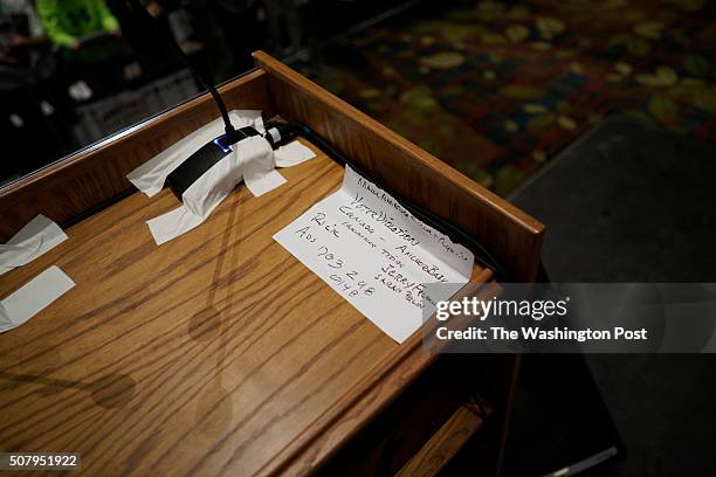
Input: Give the depth of the handwritten note card relative to the camera.
Output: 0.721 metres
Input: how long the handwritten note card in real life
Output: 0.204 metres
Input: What is the longest measurement of the wooden edge trim near (400, 142)?
Output: 0.403 metres
Input: What's the range from the camera to the wooden edge trim near (400, 142)?
Output: 0.701 metres
